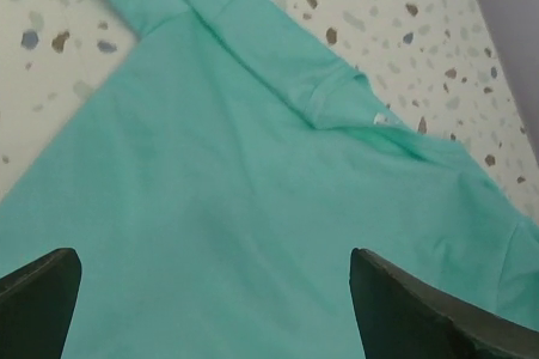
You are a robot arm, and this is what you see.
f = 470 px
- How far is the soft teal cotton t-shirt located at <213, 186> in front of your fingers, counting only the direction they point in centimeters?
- roughly 18.1 centimetres
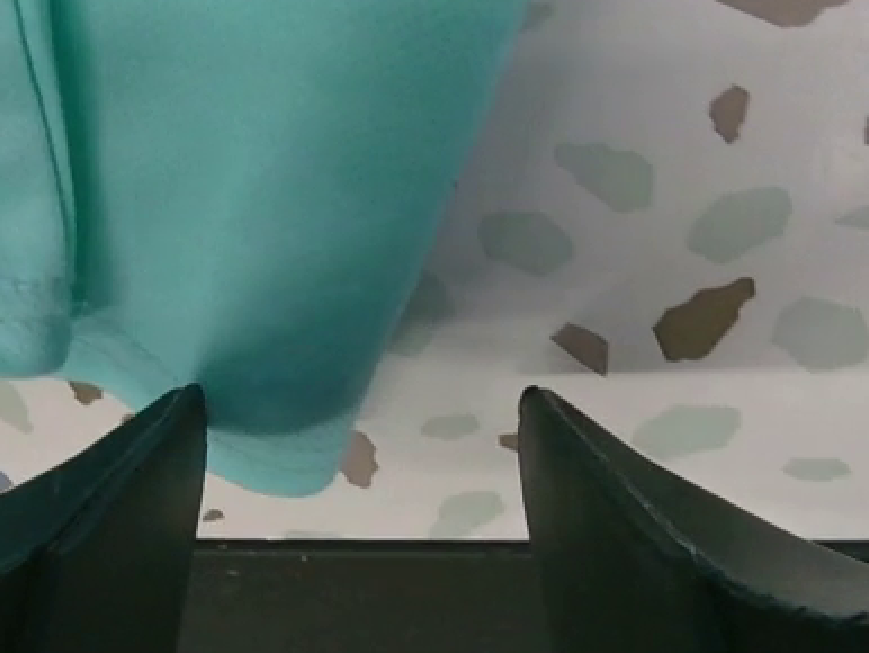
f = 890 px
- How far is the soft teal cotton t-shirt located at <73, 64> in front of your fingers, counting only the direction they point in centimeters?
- roughly 1.9 centimetres
